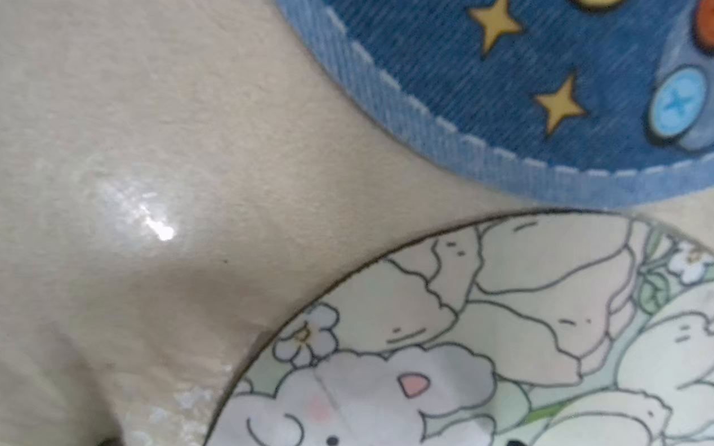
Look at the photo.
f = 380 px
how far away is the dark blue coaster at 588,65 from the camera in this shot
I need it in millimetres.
73 mm.
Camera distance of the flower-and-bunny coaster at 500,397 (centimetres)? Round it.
9 cm.
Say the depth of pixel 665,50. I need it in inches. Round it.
3 in.
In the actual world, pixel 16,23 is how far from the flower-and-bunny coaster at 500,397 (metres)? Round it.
0.12 m.
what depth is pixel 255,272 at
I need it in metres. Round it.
0.07 m.
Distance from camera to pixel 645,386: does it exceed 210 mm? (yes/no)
No.
